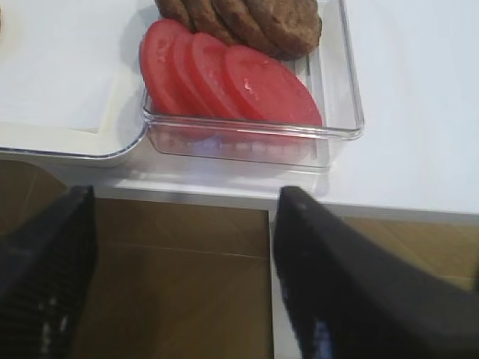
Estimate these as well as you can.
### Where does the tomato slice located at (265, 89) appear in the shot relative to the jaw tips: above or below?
In the shot, the tomato slice located at (265, 89) is above the jaw tips.

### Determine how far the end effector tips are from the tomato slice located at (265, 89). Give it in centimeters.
About 19.0 centimetres from the tomato slice located at (265, 89).

